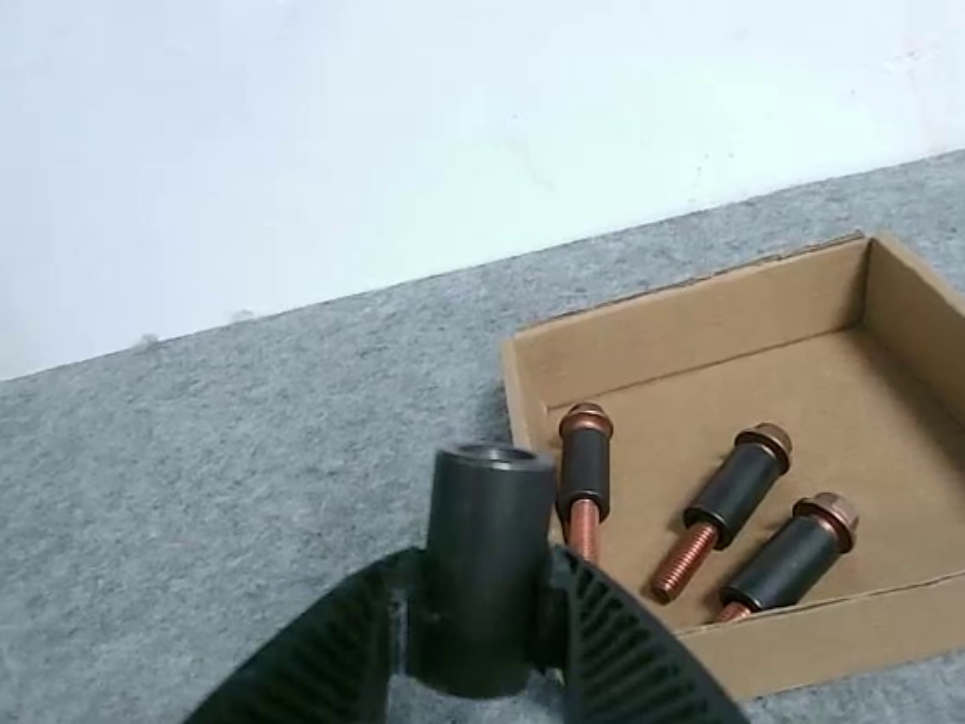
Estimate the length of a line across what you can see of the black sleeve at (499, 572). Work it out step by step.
Actual size ≈ 2.0 cm
Edges: (421, 562), (544, 578)
Apparent size = sqrt((544 - 421)^2 + (578 - 562)^2) = 124 px
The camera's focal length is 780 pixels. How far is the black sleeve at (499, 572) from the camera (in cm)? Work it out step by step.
Distance from the camera = focal length * actual size / apparent size = 780 * 2.0 / 124 = 12.6 cm
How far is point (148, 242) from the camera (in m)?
0.44
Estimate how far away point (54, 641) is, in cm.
29.6
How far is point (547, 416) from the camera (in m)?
0.32
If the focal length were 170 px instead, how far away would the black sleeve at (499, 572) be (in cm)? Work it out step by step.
Distance from the camera = focal length * actual size / apparent size = 170 * 2.0 / 124 = 2.7 cm
